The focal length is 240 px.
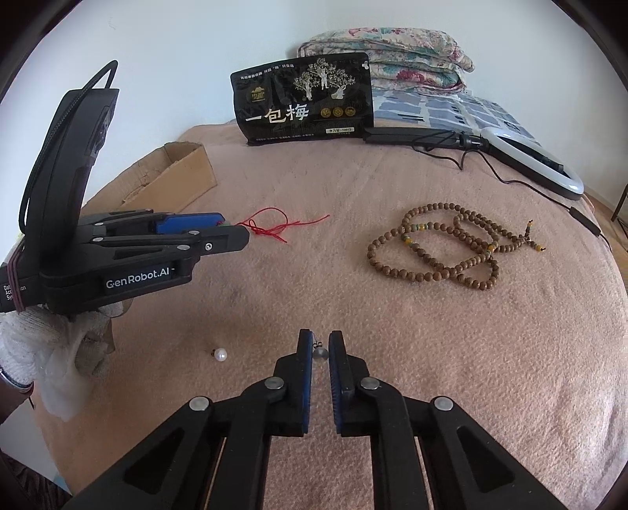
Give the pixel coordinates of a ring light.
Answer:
[538, 161]

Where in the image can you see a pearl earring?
(320,353)

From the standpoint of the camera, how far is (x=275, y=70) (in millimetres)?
288

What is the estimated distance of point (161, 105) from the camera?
424mm

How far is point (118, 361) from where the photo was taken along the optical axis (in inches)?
5.84

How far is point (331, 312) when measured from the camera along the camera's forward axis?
6.31 inches

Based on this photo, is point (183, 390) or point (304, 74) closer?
point (183, 390)

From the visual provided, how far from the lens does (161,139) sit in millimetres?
475

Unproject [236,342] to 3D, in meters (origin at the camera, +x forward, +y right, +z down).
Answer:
(0.154, -0.054, 0.048)

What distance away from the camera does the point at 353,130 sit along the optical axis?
0.346 meters

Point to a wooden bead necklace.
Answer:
(444, 245)

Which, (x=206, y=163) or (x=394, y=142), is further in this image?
(x=394, y=142)

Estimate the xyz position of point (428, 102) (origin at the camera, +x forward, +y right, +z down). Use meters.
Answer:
(0.619, 0.392, -0.591)

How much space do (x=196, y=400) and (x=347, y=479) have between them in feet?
0.303

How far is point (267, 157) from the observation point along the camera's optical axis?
0.338 meters

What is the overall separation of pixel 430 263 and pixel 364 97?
0.972 feet

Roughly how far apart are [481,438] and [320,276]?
0.150 m

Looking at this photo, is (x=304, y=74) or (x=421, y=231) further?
(x=304, y=74)

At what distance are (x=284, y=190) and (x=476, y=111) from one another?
34.51 inches

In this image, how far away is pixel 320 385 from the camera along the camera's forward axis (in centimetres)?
13.0
